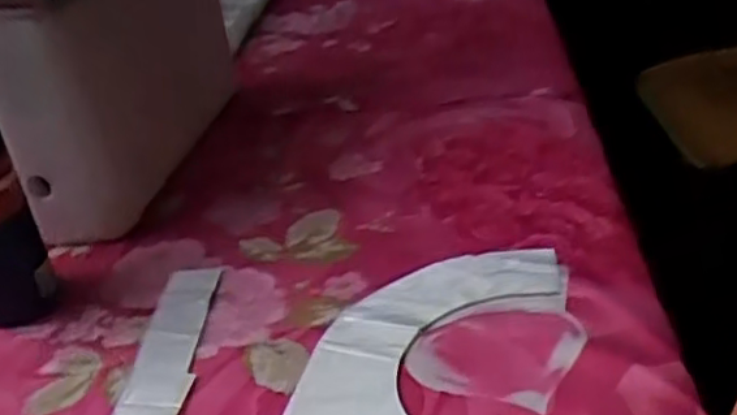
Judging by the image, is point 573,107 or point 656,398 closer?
point 656,398

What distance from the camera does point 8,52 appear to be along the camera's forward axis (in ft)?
2.09

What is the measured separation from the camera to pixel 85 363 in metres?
0.61

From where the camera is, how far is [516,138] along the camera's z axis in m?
0.85

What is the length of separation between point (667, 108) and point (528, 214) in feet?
2.09

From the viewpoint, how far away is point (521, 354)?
1.835ft

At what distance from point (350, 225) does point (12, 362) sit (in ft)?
0.99

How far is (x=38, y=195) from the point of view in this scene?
2.418 feet

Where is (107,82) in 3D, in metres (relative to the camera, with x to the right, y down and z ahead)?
(-0.241, -0.115, 0.741)

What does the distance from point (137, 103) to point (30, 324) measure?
24.2 cm

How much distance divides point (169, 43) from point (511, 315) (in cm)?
44.4

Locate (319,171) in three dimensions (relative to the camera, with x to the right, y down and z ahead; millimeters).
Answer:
(-49, -37, 815)

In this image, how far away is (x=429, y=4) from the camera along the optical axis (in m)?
1.33

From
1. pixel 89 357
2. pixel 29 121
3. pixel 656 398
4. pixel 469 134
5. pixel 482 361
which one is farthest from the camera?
pixel 469 134

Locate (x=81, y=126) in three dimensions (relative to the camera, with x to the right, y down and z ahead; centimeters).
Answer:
(-26.3, -7.4, 73.5)

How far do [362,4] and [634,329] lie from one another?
88.3 cm

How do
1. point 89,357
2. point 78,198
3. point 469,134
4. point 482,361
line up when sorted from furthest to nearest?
point 469,134 > point 78,198 > point 89,357 > point 482,361

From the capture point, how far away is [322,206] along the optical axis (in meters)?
0.77

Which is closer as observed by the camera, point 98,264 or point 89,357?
point 89,357

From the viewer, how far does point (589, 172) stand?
0.75 meters

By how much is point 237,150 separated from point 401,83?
0.931ft

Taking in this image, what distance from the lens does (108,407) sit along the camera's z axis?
22.18 inches

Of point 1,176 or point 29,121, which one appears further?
point 29,121
